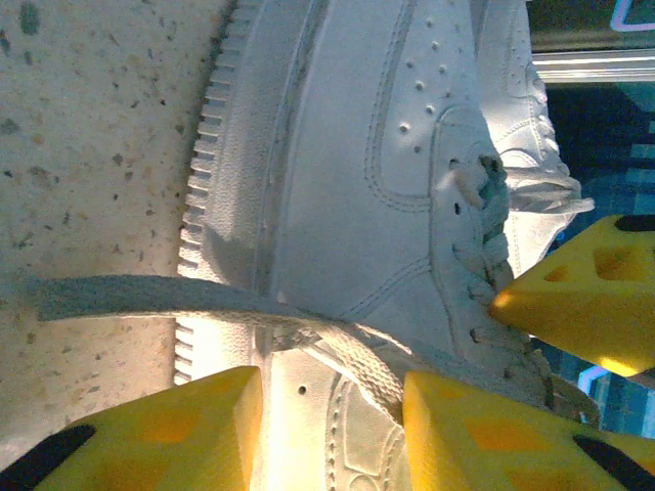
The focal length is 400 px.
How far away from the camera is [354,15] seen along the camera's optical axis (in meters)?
0.106

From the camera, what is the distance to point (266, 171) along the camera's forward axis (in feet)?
0.333

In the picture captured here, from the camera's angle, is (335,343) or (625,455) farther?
(335,343)

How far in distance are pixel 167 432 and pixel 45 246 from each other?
0.046 m

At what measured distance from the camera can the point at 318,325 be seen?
90 millimetres

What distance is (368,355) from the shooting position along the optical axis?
0.091 metres

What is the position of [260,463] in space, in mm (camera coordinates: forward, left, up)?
(98, 17, -55)

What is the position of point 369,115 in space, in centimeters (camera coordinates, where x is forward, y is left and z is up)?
(10.5, -1.1, 3.4)

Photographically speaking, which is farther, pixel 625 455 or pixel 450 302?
pixel 450 302

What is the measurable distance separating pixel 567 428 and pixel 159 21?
0.120 metres

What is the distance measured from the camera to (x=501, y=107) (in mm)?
298

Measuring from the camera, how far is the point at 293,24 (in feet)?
0.347

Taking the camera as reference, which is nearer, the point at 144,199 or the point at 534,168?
the point at 144,199

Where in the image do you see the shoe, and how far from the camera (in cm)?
(349, 153), 10.2 cm

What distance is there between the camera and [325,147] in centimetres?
10.1

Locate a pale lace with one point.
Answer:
(154, 296)

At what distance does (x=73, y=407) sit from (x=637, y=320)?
5.61 inches

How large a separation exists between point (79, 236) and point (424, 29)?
105 millimetres

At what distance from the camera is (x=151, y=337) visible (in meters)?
0.108
